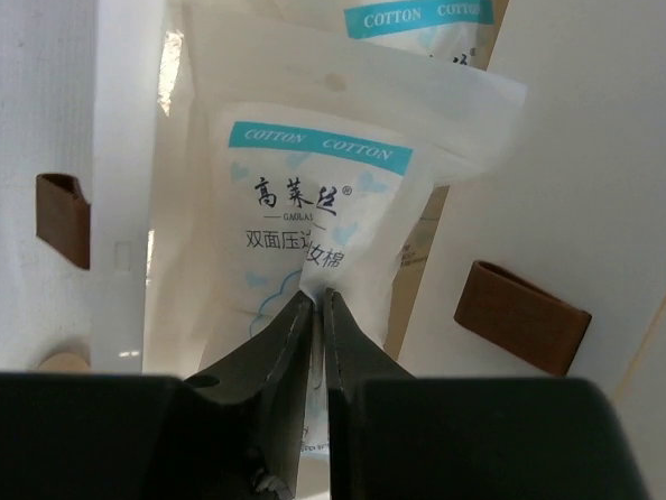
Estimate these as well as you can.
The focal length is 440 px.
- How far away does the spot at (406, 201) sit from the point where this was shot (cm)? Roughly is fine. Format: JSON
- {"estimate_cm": 15}
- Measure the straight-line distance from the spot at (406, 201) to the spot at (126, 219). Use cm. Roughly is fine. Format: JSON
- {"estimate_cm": 9}
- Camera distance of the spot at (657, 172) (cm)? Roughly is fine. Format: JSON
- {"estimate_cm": 10}
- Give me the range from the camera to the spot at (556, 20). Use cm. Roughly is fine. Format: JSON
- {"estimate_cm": 13}
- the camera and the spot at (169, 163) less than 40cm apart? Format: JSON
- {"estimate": true}
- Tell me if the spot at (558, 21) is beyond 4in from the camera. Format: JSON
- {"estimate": true}
